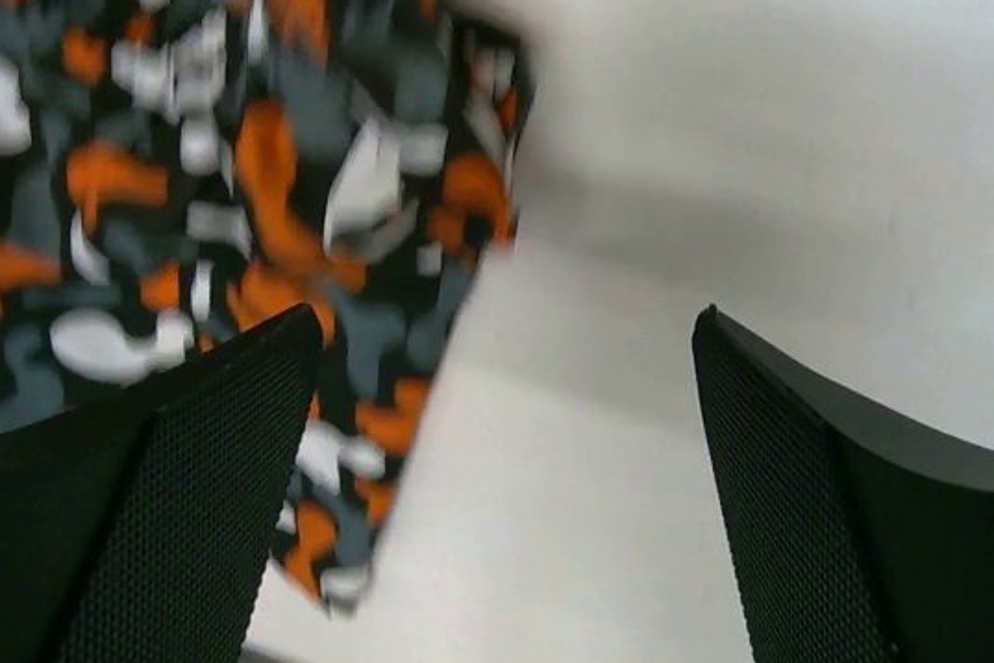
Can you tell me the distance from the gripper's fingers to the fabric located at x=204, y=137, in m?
Approximately 0.152 m
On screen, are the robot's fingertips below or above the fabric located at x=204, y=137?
Below
